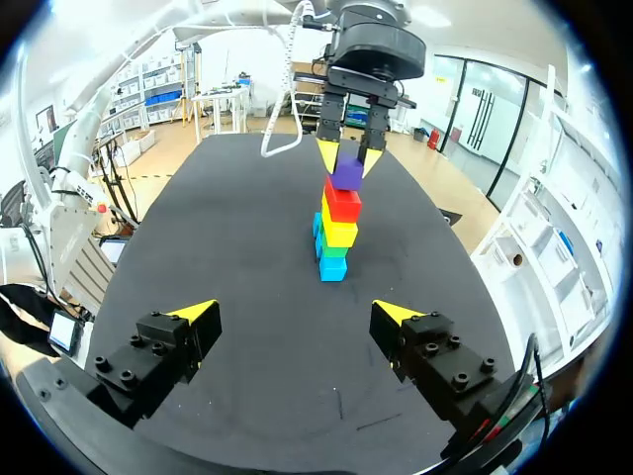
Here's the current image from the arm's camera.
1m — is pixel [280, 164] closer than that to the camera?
Yes.
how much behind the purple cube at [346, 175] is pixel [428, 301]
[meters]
0.05m.
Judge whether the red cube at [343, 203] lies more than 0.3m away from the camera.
No.
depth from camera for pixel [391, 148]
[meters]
3.03m.
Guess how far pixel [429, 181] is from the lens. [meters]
2.37m.
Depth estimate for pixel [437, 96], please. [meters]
3.27m.
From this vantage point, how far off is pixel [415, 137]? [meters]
3.89m.
